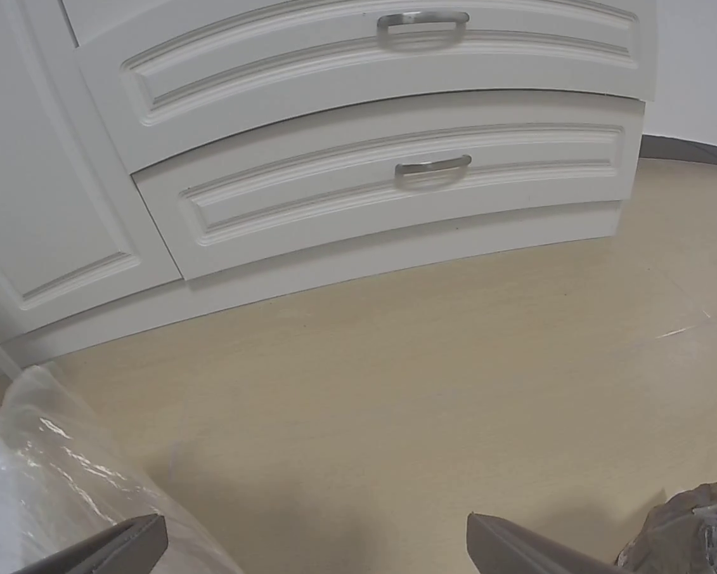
**Question:** Give me the direct distance from point (280, 540) to point (280, 339). [cm] Return JSON.
**Answer:** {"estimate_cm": 28}

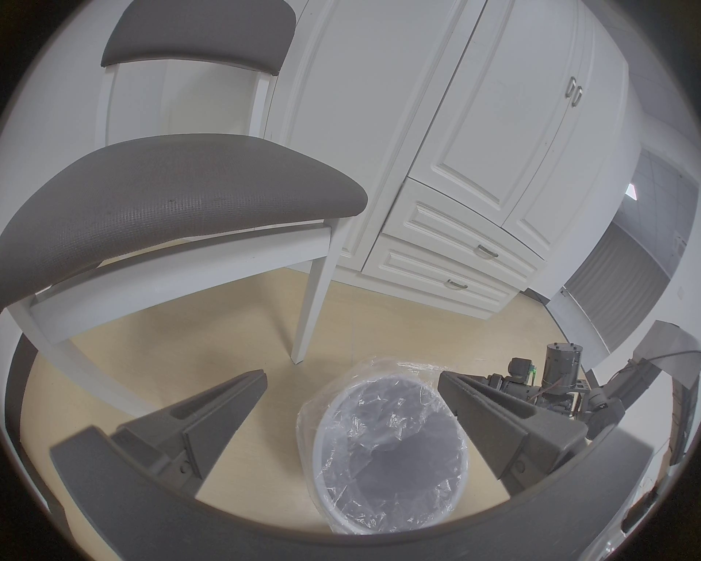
**Question:** Give me the direct distance from point (483, 160) to point (445, 356). [cm] Return JSON.
**Answer:** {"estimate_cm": 67}

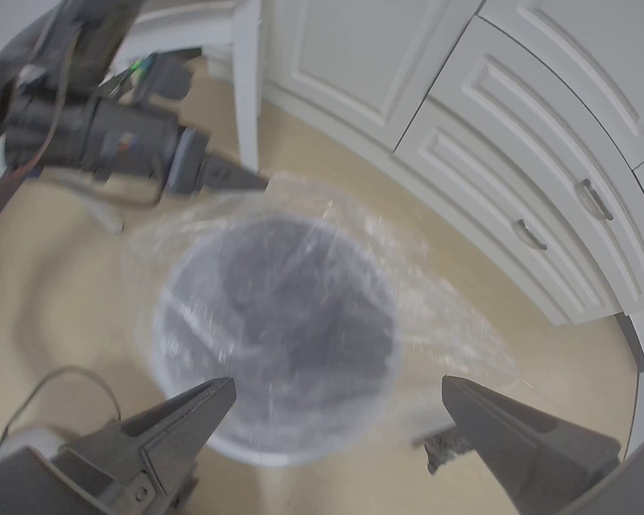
**Question:** Give me the direct distance from point (386, 358) to point (462, 114). [cm] Return JSON.
**Answer:** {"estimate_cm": 46}

